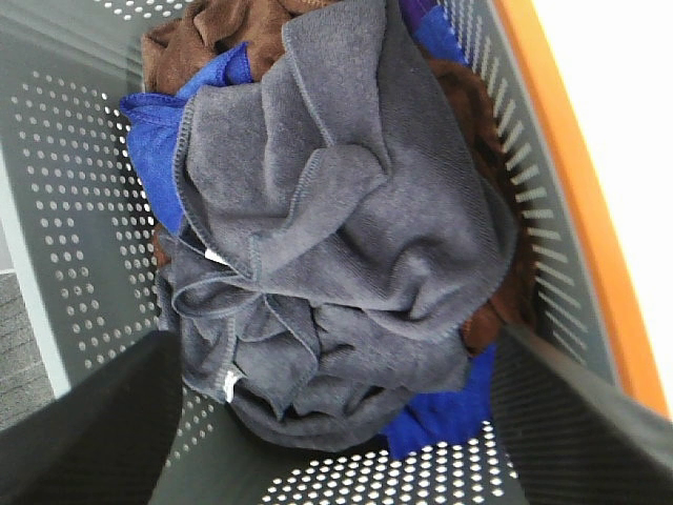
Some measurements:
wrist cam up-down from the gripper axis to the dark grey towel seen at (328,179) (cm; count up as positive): 0.5
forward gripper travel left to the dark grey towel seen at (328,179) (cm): 14.7
